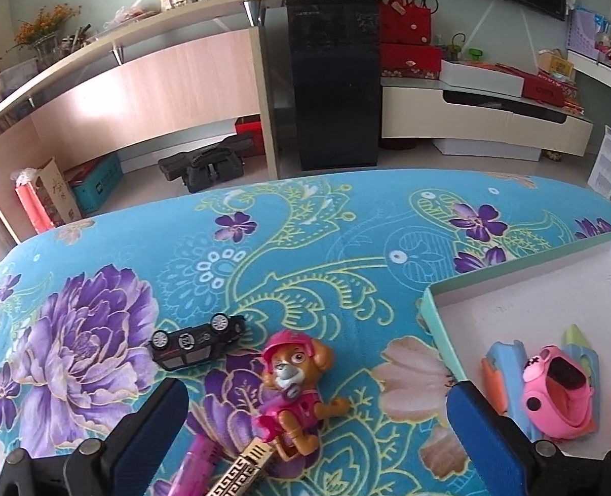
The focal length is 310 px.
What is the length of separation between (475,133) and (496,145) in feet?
0.62

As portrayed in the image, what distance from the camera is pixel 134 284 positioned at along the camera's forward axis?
26.6 centimetres

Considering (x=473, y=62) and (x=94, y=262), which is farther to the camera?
(x=473, y=62)

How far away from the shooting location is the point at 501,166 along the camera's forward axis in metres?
1.29

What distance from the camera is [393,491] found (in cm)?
12.9

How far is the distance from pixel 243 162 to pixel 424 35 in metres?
1.01

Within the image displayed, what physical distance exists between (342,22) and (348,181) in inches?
34.68

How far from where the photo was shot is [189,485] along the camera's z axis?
0.13 m

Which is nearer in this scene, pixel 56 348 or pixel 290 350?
pixel 290 350

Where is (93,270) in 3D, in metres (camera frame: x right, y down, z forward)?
(-0.237, 0.016, 0.290)

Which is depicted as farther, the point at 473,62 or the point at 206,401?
the point at 473,62

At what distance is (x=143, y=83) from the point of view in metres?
1.07

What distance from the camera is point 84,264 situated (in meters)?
0.30

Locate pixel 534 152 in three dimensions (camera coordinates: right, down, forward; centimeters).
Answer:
(120.9, -56.3, 128.6)

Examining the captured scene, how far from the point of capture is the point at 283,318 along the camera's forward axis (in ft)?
0.75

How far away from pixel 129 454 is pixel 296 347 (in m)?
0.13

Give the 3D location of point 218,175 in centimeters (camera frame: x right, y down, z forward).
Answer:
(-34.1, -29.2, 117.5)

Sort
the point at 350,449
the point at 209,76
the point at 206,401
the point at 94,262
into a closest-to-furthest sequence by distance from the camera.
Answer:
the point at 350,449, the point at 206,401, the point at 94,262, the point at 209,76

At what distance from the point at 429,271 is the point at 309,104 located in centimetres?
101.8

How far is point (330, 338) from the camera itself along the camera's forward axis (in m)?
0.21

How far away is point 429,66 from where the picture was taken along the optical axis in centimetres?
115.1

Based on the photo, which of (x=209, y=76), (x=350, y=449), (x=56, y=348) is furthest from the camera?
(x=209, y=76)

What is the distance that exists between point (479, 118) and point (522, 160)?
0.45 meters
